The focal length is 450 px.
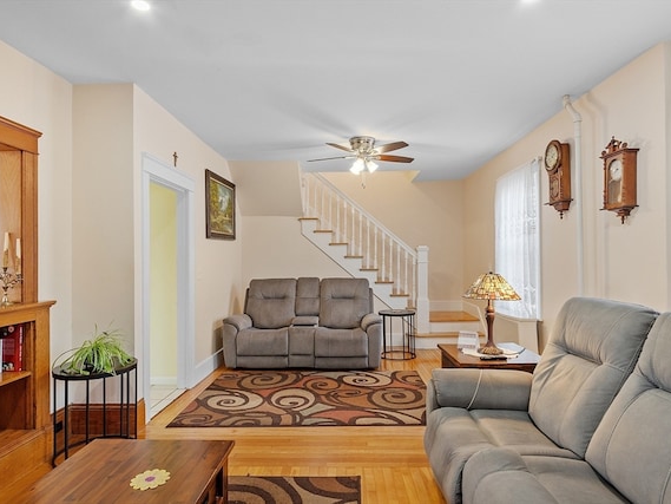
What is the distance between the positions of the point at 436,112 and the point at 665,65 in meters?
1.66

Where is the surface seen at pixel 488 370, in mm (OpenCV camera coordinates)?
(919, 706, 2703)

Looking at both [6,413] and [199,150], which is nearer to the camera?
[6,413]

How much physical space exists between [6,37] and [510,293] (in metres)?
3.44

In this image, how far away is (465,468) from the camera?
1.76m

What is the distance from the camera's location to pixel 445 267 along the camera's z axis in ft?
24.9

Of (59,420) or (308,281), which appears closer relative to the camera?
(59,420)

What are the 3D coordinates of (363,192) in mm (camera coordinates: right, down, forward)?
(476, -988, 7560)

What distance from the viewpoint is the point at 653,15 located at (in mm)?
2399

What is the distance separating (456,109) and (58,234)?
3.26 m

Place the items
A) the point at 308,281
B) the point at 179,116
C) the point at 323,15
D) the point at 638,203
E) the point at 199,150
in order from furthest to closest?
the point at 308,281, the point at 199,150, the point at 179,116, the point at 638,203, the point at 323,15

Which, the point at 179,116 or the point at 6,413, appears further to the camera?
the point at 179,116

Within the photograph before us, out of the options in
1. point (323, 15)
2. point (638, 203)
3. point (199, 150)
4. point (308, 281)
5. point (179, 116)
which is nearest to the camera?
point (323, 15)

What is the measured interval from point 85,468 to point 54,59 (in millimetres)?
2459

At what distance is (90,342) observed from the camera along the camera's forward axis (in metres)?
3.03

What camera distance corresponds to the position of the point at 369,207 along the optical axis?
7591 mm

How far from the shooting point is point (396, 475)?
8.68 ft

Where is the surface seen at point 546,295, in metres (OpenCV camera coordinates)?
(2.02, 0.42, 4.30)

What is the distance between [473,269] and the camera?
22.9 ft

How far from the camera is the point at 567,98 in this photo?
361 centimetres

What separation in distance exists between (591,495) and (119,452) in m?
1.94

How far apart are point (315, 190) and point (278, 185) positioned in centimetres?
82

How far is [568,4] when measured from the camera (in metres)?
2.27
